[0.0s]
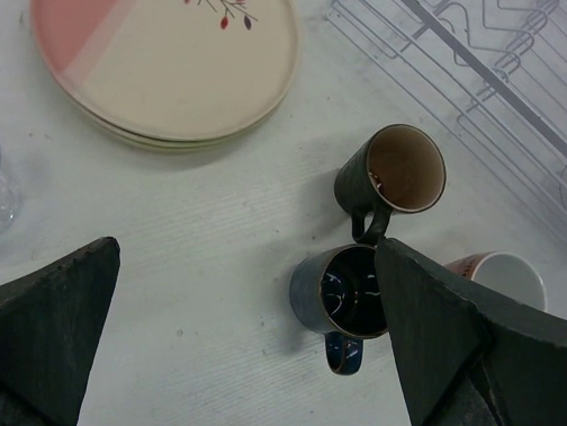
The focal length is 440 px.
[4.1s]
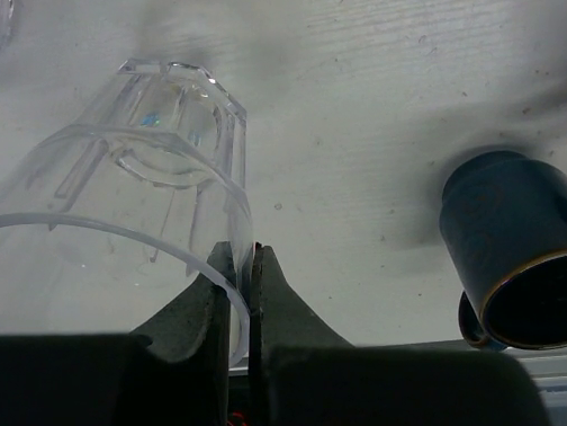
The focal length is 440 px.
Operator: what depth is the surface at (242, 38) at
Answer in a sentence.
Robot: The estimated depth of the surface at (242, 38) from the camera is 189 millimeters.
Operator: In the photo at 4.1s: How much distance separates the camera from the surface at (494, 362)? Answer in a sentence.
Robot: Looking through the camera, the surface at (494, 362) is about 34 millimeters away.
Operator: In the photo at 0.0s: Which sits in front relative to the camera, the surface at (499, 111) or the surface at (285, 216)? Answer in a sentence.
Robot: Looking at the surface at (499, 111) and the surface at (285, 216), what sits nearer the lens is the surface at (285, 216).
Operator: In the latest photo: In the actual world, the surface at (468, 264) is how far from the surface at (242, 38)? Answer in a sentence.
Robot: Between the surface at (468, 264) and the surface at (242, 38), the distance is 141 millimeters.
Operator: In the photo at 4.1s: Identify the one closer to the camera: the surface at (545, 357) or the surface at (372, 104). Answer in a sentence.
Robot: When the surface at (545, 357) and the surface at (372, 104) are compared by distance to the camera, the closer is the surface at (372, 104).
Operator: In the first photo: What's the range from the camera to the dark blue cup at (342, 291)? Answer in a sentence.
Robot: The dark blue cup at (342, 291) lies at roughly 345 millimeters from the camera.
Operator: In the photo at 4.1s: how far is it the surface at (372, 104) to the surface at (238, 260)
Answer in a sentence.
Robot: The Euclidean distance from the surface at (372, 104) to the surface at (238, 260) measures 122 millimeters.
